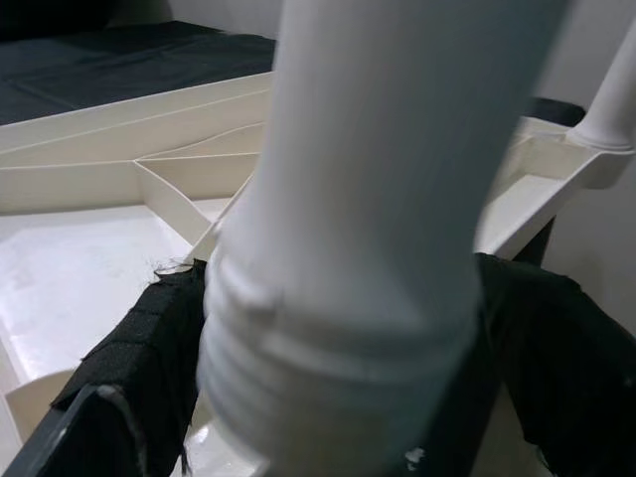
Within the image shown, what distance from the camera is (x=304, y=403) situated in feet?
0.203

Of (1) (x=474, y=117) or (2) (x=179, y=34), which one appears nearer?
(1) (x=474, y=117)

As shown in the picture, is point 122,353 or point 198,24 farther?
point 198,24

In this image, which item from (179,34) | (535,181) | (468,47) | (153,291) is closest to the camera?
(468,47)

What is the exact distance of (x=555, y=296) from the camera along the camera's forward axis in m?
0.072

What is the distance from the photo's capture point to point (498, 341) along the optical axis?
0.279ft

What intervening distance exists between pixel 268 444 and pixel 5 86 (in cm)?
64.5

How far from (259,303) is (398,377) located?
2.4cm

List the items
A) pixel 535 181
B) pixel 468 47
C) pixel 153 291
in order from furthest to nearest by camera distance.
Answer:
pixel 535 181
pixel 153 291
pixel 468 47

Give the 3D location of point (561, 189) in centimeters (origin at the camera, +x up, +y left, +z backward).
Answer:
(3.4, -17.0, -28.7)

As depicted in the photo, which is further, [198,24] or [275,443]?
[198,24]

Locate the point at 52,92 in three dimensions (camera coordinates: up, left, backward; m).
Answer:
(0.184, 0.345, -0.510)

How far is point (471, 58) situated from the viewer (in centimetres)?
5.5

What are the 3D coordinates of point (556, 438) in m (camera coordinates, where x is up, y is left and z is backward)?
(-0.034, -0.040, -0.069)

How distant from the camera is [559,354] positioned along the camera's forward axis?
0.069 m

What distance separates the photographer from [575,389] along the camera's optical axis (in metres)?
0.065

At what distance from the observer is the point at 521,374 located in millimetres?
78

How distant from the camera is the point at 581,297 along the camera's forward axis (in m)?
0.071

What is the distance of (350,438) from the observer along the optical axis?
65 mm

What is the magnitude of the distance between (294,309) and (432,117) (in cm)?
3.4

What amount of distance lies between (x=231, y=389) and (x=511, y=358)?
0.055 m

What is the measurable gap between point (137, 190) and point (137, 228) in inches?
1.29
